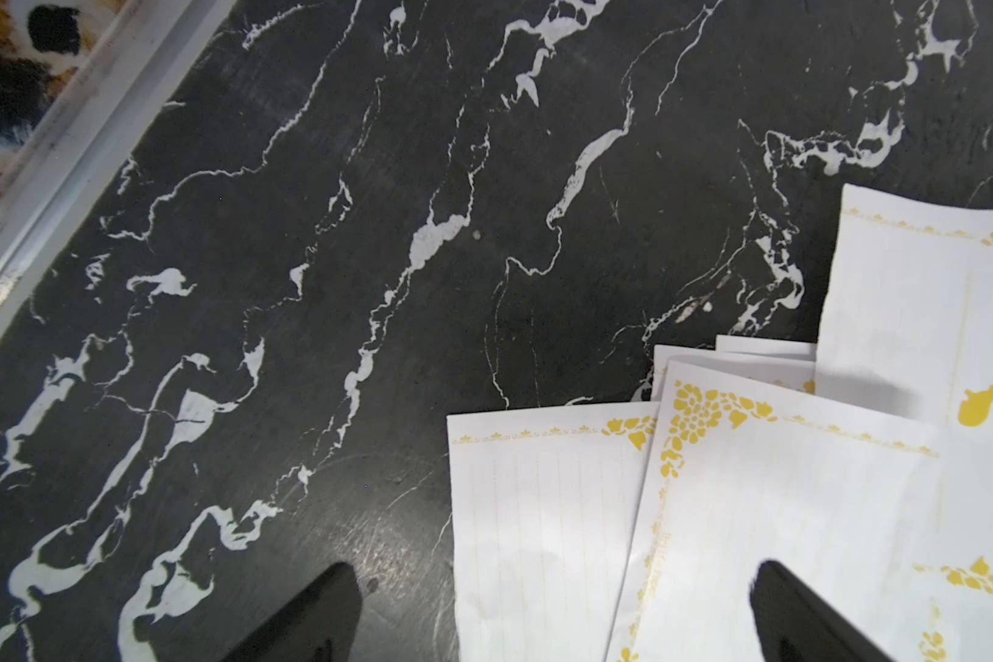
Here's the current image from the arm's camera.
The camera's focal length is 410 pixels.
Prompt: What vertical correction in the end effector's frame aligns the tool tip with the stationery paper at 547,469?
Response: down by 22 mm

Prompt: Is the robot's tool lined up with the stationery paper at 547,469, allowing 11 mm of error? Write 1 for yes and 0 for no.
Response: 0

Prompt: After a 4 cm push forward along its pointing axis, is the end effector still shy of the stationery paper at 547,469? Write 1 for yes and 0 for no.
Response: 1

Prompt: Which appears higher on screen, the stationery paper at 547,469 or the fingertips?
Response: the stationery paper at 547,469

